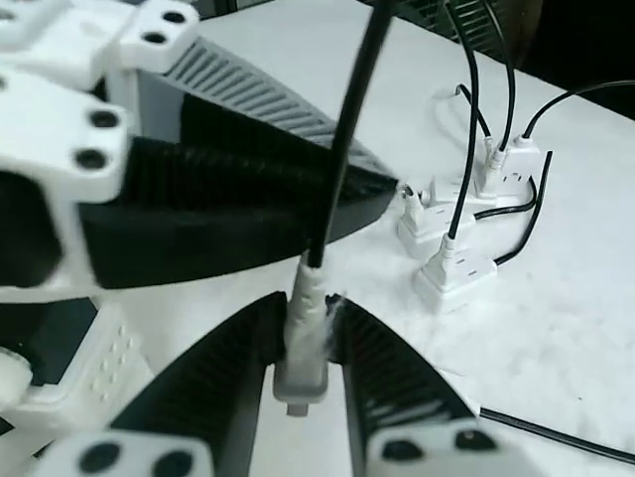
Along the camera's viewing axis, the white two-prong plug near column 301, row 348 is 0.122 m out.
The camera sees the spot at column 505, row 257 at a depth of 0.319 m.
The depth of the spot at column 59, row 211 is 0.078 m.
